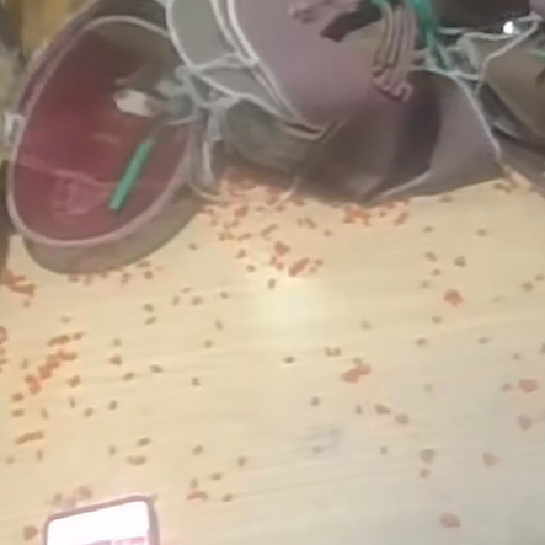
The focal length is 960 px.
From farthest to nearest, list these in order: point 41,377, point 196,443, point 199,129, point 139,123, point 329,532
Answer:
point 139,123
point 199,129
point 41,377
point 196,443
point 329,532

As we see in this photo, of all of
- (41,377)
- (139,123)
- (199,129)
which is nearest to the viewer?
(41,377)

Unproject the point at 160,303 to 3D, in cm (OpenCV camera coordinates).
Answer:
(-9.3, 2.8, 83.0)

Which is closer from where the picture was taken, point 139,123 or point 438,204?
point 438,204

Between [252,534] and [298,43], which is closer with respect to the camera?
[252,534]

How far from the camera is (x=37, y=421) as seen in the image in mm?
764

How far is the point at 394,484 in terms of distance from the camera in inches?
26.35

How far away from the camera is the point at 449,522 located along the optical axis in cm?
64.2

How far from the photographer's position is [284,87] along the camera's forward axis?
81.5cm

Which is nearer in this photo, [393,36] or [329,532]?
[329,532]

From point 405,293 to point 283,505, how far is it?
0.718 feet

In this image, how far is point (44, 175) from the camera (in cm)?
90.9

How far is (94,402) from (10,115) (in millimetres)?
314

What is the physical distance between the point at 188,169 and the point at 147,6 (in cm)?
16.6

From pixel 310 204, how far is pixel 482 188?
155 millimetres

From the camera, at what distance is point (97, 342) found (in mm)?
813

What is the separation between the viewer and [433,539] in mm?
636

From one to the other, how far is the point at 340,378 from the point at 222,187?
254 mm

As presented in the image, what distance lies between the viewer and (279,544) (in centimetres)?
64.9

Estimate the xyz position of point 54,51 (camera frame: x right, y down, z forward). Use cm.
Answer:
(-19.8, -20.0, 95.9)

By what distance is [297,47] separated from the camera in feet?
2.74

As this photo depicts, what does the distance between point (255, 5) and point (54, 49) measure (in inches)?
8.20

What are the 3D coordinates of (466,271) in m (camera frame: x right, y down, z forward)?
(0.163, -0.001, 0.802)
